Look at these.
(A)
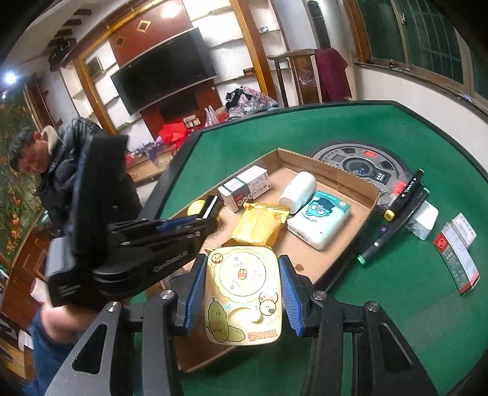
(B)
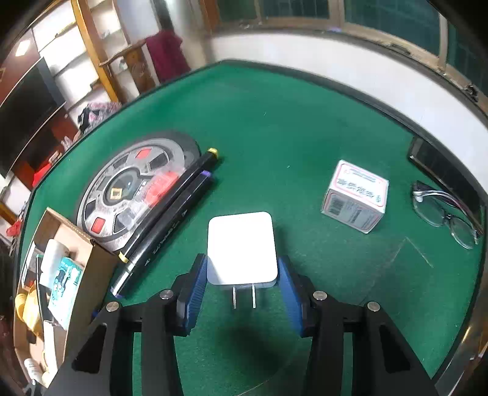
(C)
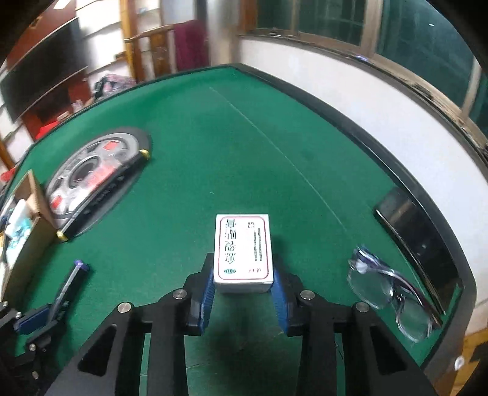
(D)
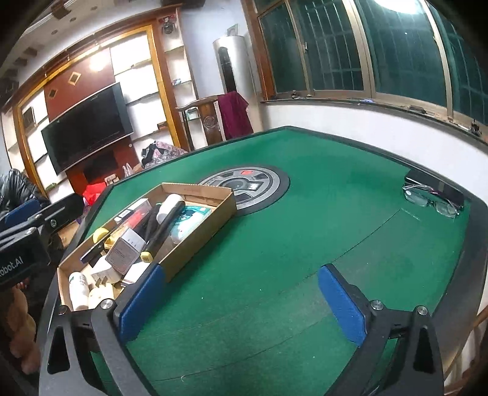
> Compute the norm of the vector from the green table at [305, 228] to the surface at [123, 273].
0.243 meters.
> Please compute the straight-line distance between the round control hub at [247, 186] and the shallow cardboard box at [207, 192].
0.084 meters.
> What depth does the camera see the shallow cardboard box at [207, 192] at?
0.330 meters.
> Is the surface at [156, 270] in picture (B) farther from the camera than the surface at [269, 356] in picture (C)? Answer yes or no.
Yes.
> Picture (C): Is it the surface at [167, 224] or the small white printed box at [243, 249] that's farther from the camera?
The surface at [167, 224].
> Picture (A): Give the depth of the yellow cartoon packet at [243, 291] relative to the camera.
0.099 meters.
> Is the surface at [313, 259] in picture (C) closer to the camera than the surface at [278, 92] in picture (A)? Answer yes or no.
Yes.
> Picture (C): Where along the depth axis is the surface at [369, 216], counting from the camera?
0.160 meters.
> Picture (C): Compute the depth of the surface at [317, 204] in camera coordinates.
0.169 meters.
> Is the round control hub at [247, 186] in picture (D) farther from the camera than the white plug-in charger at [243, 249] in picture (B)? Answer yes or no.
Yes.
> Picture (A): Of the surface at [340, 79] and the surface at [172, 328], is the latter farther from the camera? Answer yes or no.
No.
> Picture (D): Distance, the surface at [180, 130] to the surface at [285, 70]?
1.400 meters.
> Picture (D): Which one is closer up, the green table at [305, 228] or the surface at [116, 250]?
The surface at [116, 250].
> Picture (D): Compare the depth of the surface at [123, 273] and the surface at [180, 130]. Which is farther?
The surface at [180, 130].
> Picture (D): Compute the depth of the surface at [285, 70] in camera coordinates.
1.545 meters.
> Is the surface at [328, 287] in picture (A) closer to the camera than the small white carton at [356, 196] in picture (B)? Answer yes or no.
No.
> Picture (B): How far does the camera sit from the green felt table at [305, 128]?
0.214 meters.
